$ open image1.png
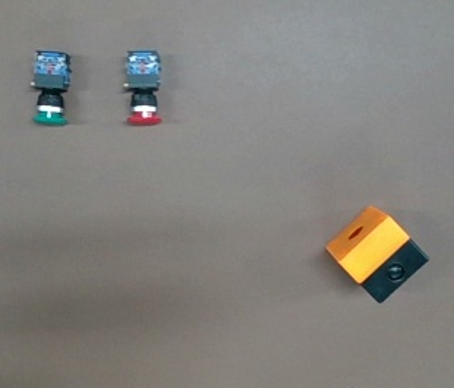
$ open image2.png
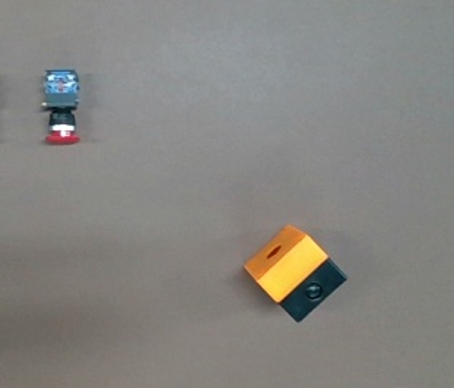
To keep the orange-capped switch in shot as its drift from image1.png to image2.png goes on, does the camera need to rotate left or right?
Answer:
left
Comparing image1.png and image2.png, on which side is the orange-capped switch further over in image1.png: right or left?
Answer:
right
